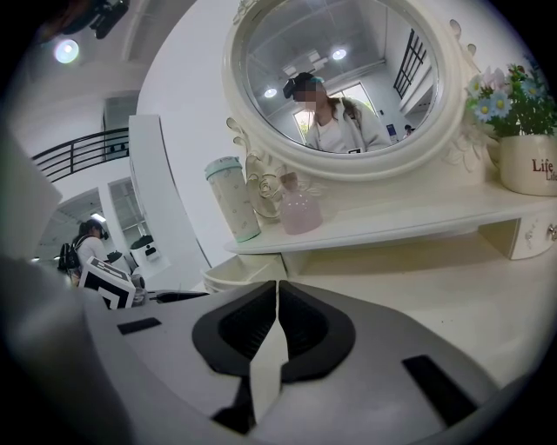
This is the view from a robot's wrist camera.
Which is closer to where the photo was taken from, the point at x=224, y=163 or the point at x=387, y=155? The point at x=387, y=155
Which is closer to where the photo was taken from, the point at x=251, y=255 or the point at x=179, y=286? The point at x=251, y=255
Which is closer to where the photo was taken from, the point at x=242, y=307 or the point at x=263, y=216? The point at x=242, y=307
